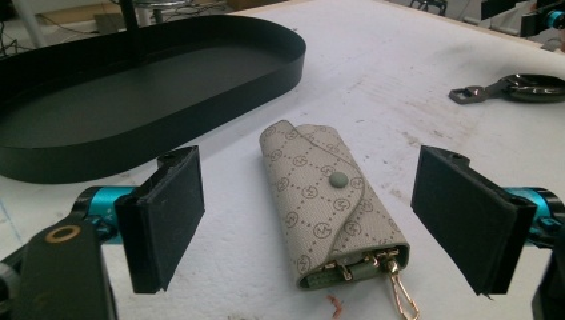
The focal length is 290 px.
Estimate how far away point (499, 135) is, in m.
0.26
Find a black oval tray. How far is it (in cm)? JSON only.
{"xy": [165, 127], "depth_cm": 19.9}
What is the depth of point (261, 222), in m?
0.17
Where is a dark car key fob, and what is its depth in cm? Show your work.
Pixel: (529, 87)
Opposite edges: (506, 76), (507, 99)
Span in the image = √((507 − 506)² + (99 − 76)²) = 23 px
Real span ≈ 2.6 cm
Depth = focal length × real span / span in the image = 290 × 2.6 / 23 = 32.8 cm
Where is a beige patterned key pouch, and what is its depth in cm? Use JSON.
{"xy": [329, 203], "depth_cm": 14.6}
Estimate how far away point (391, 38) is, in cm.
45.8
